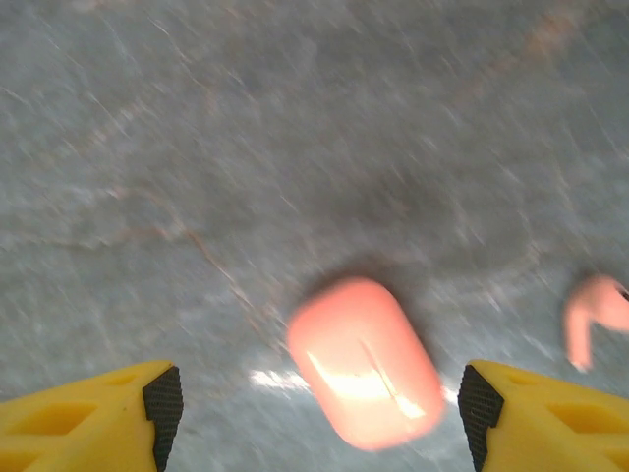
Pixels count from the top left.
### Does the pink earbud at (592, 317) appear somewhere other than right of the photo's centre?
No

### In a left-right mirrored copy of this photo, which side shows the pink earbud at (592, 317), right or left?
Left

